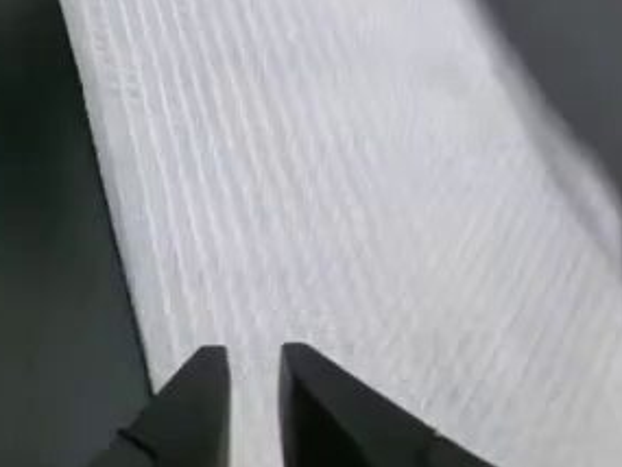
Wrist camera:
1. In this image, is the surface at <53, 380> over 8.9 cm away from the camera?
yes
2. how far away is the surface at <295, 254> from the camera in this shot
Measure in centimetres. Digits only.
24.5
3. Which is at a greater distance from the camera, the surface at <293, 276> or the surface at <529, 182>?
surface at <529, 182>
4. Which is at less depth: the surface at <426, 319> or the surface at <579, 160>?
surface at <426, 319>
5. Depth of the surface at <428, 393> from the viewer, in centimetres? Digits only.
23.3
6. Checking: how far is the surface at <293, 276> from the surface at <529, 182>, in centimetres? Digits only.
10.6
